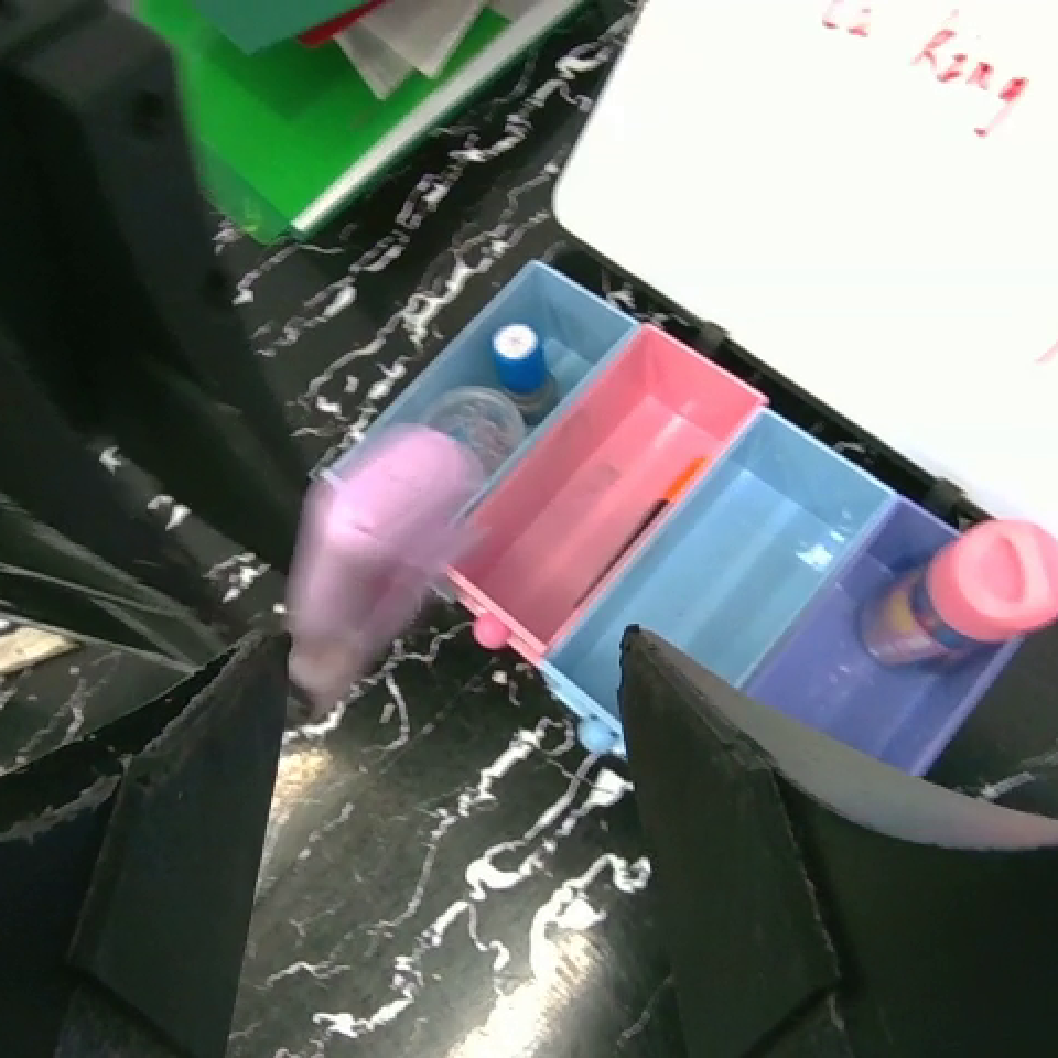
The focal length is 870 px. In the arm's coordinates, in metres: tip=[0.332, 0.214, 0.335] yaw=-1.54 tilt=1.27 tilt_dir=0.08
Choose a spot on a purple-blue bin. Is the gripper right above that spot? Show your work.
Purple-blue bin: pixel (900, 715)
Spot straight below the gripper: (445, 650)
Offset right in the picture: about 0.168 m
Offset up in the picture: about 0.040 m, after correcting for the viewing angle (in raw pixels, the point is below the landing spot)
Picture right, in the arm's axes = (cos(yaw), sin(yaw)) = (cos(-1.54), sin(-1.54)) = (0.031, -1.000)
Picture up, in the arm's axes = (-sin(yaw), cos(yaw)) = (1.000, 0.031)
Move = offset right * picture right + offset up * picture up = 0.168 * (0.031, -1.000) + 0.040 * (1.000, 0.031) = (0.045, -0.167) m
Target = tip + move = (0.332, 0.214) + (0.045, -0.167) = (0.377, 0.047) m
Distance to move = sqrt(0.045^2 + (-0.167)^2) = 0.173 m
Lined up (within 0.02 m)? 0.173 >= 0.02, so no
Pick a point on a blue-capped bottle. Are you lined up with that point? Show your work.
Blue-capped bottle: pixel (523, 373)
Spot straight below the gripper: (445, 650)
Offset right in the picture: about -0.004 m
Offset up in the picture: about 0.221 m
Picture right, in the arm's axes = (cos(yaw), sin(yaw)) = (cos(-1.54), sin(-1.54)) = (0.031, -1.000)
Picture up, in the arm's axes = (-sin(yaw), cos(yaw)) = (1.000, 0.031)
Move = offset right * picture right + offset up * picture up = -0.004 * (0.031, -1.000) + 0.221 * (1.000, 0.031) = (0.221, 0.011) m
Target = tip + move = (0.332, 0.214) + (0.221, 0.011) = (0.553, 0.225) m
Distance to move = sqrt(0.221^2 + 0.011^2) = 0.221 m
Lined up (within 0.02 m)? 0.221 >= 0.02, so no
